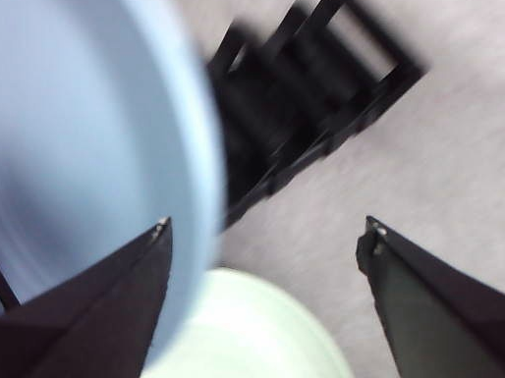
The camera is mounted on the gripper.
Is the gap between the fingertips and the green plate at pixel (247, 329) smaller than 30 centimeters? yep
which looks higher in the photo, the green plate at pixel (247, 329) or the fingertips the fingertips
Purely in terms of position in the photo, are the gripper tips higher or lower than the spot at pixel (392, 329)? higher
